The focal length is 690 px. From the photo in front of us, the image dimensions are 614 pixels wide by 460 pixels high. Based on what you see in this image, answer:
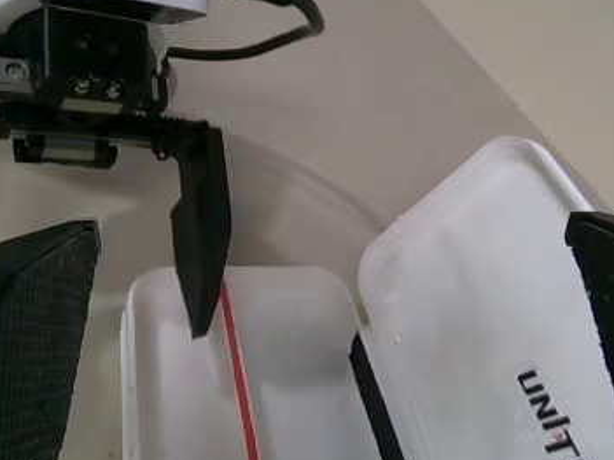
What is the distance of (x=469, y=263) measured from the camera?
0.828 ft

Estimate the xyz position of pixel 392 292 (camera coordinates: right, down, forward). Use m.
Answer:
(0.033, 0.024, 0.272)

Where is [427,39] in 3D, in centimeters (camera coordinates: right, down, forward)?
(9.4, -15.1, 53.4)

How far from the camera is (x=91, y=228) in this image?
10.0 centimetres

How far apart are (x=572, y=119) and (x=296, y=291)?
293mm

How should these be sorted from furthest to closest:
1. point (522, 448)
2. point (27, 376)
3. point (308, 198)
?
1. point (308, 198)
2. point (522, 448)
3. point (27, 376)

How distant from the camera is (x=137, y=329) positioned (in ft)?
0.86

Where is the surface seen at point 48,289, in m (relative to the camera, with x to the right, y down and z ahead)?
(-0.031, 0.007, 0.081)

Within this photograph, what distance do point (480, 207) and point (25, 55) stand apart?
0.17 meters

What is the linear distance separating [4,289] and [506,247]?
0.659 feet

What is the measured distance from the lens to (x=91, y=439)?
0.23 meters

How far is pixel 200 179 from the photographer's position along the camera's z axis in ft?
0.80

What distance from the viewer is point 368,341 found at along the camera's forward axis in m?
0.27

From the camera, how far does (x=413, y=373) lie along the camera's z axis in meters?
0.26

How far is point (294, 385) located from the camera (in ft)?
0.84

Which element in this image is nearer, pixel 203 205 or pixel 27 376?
pixel 27 376

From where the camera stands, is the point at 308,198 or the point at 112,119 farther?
the point at 308,198

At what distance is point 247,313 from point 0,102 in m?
0.12

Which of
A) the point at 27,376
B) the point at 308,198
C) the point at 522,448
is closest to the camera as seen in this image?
the point at 27,376

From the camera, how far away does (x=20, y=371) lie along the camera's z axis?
0.07 meters

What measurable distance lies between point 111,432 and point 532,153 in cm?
17.7

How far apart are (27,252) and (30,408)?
0.059ft
